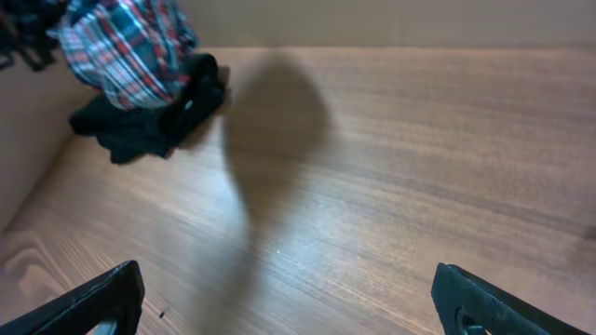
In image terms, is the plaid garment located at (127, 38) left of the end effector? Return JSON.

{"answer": true}

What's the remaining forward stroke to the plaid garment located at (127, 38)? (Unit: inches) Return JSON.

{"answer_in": 10.9}

